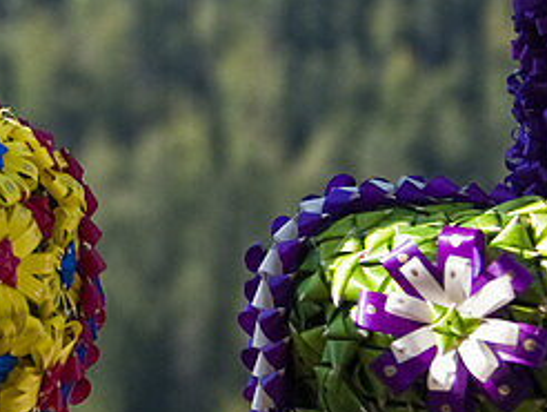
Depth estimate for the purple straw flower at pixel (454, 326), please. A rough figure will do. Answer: The depth is 156 centimeters.
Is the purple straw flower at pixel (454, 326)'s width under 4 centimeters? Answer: No
